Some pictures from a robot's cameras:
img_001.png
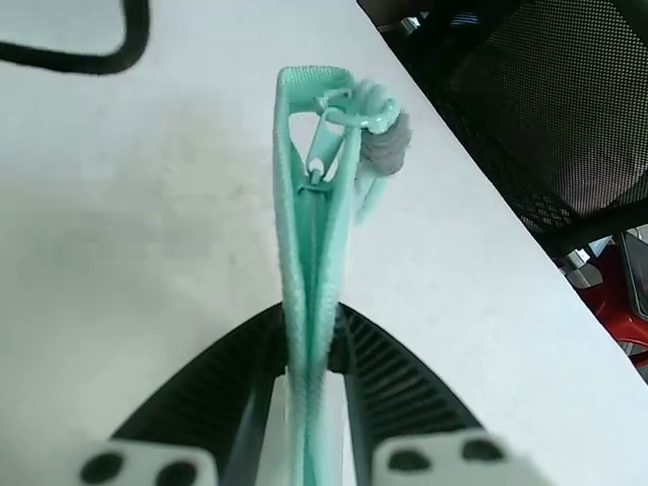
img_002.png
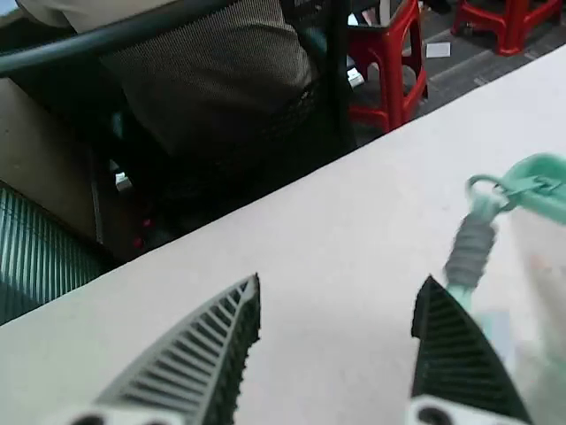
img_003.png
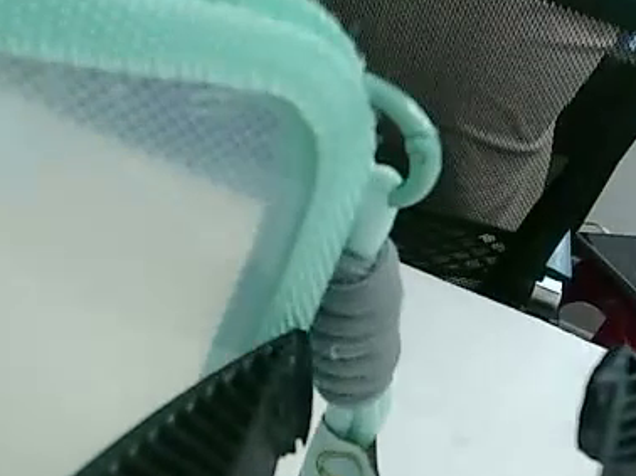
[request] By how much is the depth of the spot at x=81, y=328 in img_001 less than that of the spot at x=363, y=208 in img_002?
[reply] 20.0 centimetres
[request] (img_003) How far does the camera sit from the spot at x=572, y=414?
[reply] Approx. 40.1 centimetres
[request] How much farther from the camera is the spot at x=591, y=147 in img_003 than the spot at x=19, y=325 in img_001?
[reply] 37.2 centimetres
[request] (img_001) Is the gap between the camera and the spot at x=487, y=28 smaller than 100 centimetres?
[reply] Yes
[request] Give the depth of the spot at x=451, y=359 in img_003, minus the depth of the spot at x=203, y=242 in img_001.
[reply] 9.7 centimetres
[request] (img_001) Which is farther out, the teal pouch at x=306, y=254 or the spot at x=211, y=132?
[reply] The spot at x=211, y=132
